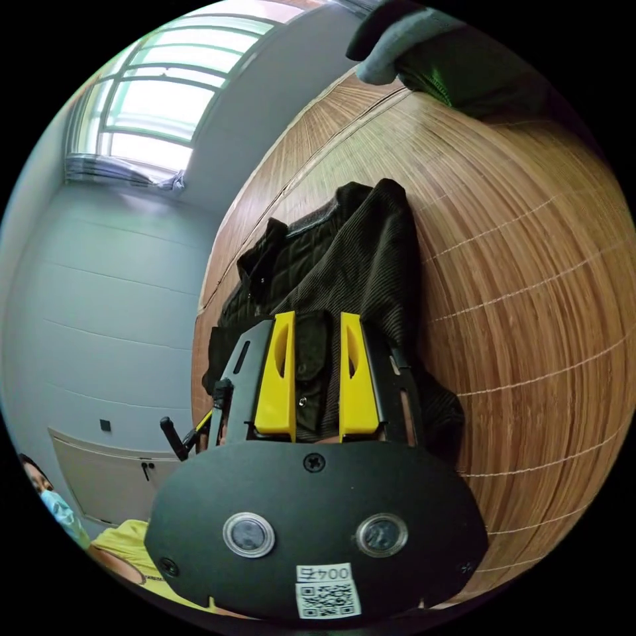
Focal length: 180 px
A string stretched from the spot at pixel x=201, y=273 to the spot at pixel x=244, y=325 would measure 1.785 m.
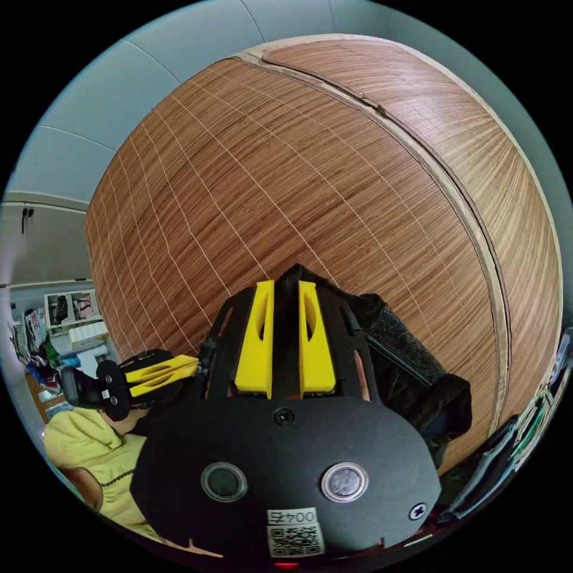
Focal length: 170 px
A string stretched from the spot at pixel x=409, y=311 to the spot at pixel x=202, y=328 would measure 0.276 m.
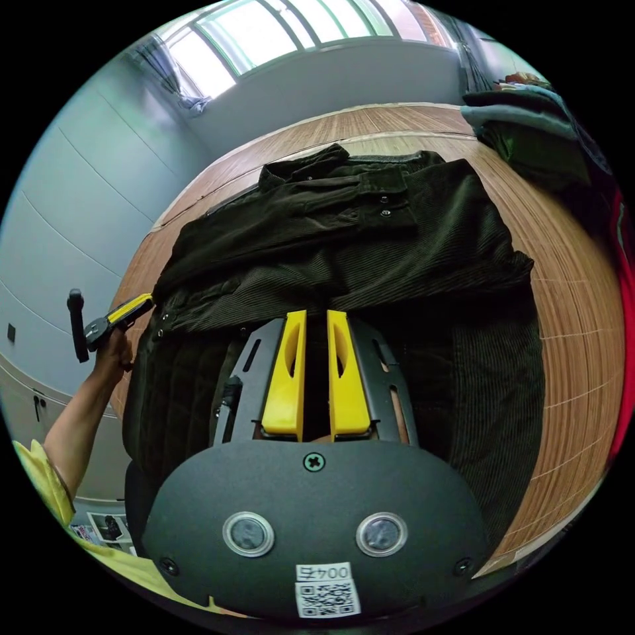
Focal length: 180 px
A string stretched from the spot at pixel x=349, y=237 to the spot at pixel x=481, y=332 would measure 0.165 m.
